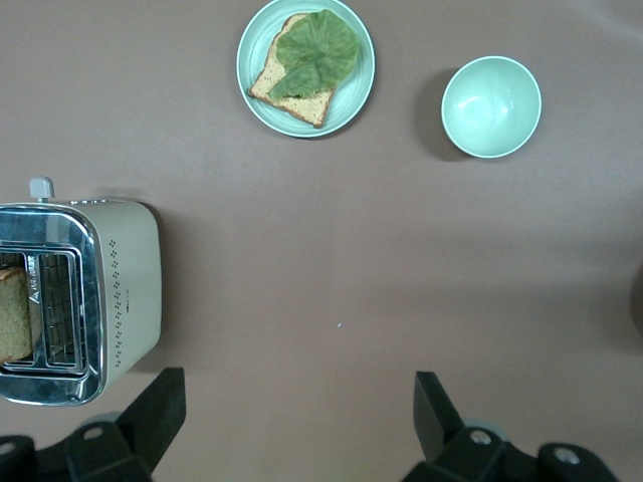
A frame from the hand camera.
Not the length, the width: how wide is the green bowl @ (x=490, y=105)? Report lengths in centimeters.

13.5 centimeters wide.

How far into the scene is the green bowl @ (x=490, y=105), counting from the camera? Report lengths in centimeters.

Estimated at 56.5 centimeters.

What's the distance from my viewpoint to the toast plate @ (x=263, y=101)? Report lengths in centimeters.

About 56.6 centimeters.

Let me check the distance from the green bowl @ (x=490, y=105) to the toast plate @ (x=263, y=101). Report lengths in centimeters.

Roughly 33.1 centimeters in a straight line.

